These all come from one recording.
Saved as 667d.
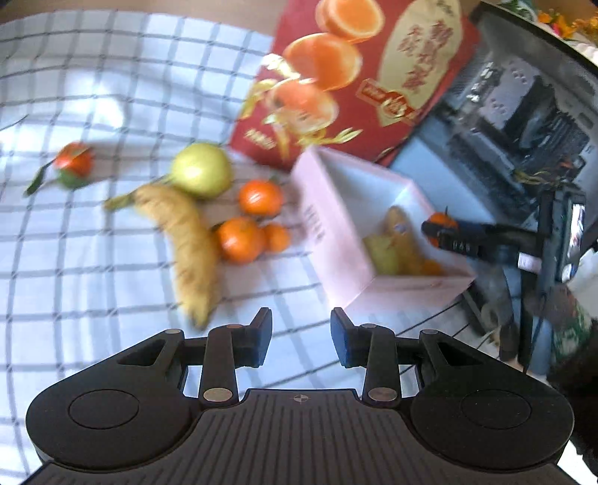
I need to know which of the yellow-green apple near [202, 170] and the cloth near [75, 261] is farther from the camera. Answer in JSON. {"answer": "yellow-green apple"}
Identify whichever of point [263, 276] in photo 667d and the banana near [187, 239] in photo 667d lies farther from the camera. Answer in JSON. {"answer": "point [263, 276] in photo 667d"}
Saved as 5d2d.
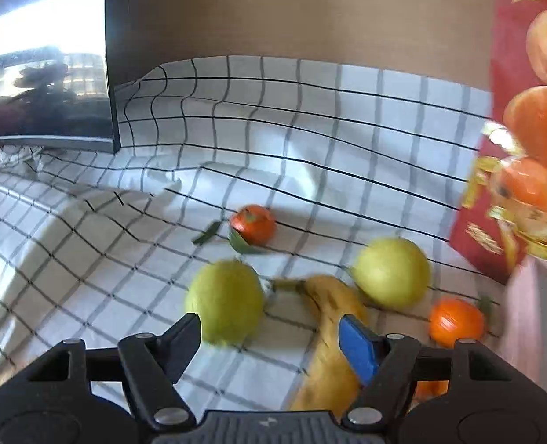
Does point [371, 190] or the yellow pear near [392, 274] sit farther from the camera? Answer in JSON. {"answer": "point [371, 190]"}
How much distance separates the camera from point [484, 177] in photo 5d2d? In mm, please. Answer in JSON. {"answer_mm": 258}
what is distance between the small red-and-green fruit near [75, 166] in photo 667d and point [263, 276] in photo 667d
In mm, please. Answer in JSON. {"answer_mm": 220}
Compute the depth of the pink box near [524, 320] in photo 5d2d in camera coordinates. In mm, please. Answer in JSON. {"answer_mm": 184}
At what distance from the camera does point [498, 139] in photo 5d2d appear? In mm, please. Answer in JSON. {"answer_mm": 234}
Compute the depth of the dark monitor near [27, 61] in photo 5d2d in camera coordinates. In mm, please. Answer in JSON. {"answer_mm": 318}
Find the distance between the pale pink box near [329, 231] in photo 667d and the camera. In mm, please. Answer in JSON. {"answer_mm": 269}
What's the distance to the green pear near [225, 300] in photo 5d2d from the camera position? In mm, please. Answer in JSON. {"answer_mm": 211}
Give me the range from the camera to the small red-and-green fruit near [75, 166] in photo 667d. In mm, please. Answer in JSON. {"answer_mm": 199}
